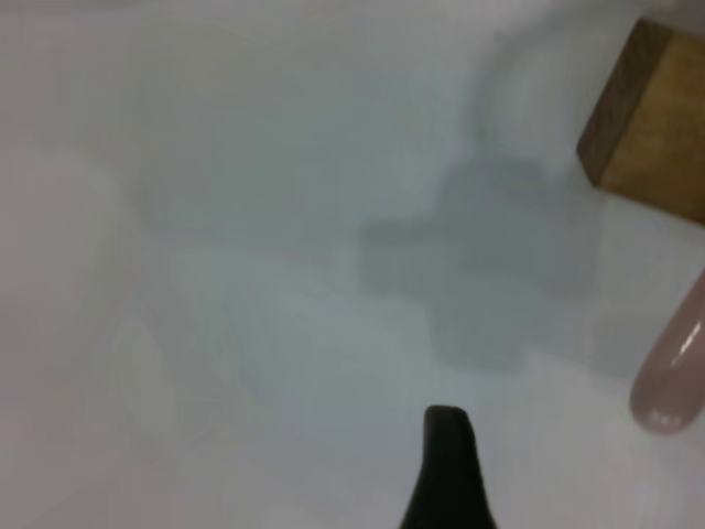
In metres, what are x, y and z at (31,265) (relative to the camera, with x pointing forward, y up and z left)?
(0.201, 0.002, 0.094)

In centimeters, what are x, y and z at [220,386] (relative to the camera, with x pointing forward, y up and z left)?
(20.4, -3.5, 3.9)

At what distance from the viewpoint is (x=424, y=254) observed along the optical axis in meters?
0.179

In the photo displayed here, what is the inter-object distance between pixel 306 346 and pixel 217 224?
1.71 inches

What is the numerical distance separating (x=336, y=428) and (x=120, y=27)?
4.94 inches

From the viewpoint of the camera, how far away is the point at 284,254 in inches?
7.30

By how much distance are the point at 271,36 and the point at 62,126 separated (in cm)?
6.4

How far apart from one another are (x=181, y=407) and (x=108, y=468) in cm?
3.9

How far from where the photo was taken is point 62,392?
0.712 ft

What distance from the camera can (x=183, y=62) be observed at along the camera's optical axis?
0.559 feet

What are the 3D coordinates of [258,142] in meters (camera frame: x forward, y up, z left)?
(0.175, 0.033, 0.023)

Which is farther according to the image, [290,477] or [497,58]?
[290,477]

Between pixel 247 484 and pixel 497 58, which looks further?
pixel 247 484

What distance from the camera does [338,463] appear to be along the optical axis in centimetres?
20.6

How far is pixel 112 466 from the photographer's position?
22.4cm

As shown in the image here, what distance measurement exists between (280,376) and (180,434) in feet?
0.137

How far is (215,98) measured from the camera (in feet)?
0.566

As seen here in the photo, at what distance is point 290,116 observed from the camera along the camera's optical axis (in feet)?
0.561

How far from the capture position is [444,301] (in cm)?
18.3
